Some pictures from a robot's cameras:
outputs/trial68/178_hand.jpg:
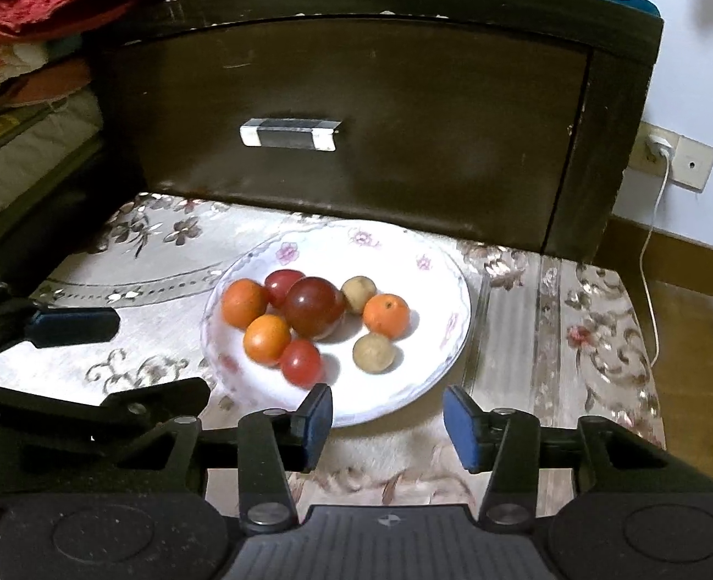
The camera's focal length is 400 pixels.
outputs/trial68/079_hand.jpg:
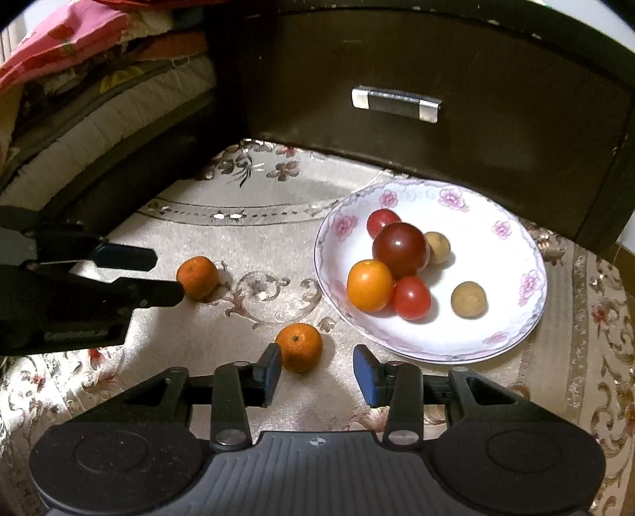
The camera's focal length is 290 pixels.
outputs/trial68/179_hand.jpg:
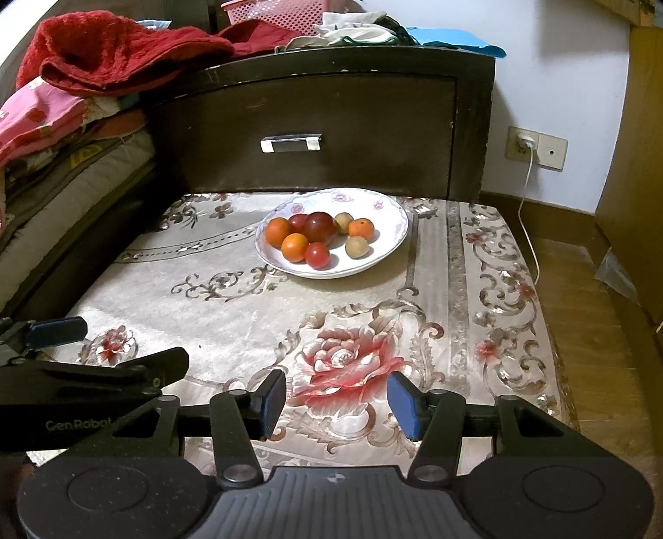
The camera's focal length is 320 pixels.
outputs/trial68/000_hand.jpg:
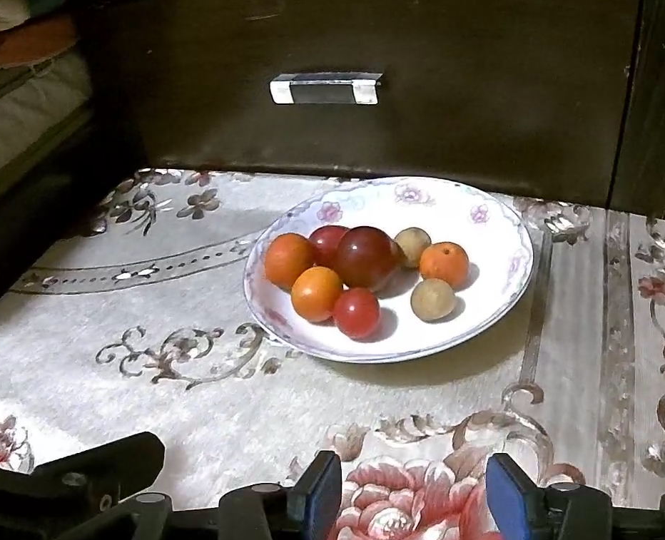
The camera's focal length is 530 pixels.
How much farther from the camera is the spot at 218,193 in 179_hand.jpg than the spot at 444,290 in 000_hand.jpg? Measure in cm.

24.9 centimetres

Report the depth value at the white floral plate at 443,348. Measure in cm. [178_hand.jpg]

about 24.6 centimetres

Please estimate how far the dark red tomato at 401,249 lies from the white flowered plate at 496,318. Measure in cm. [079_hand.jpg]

about 8.7 centimetres

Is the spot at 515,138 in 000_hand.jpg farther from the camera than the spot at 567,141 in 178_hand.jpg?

yes

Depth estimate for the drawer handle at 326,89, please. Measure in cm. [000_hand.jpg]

about 39.4 centimetres

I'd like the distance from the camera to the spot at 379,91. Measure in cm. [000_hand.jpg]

about 39.6 centimetres

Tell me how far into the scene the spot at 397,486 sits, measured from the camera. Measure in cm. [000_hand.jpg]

about 23.7 centimetres

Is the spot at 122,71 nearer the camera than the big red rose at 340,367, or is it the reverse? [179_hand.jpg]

the big red rose at 340,367

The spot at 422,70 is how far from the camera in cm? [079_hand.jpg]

about 21.1 centimetres

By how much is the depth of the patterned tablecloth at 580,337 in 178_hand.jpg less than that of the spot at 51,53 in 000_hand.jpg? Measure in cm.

18.5 centimetres

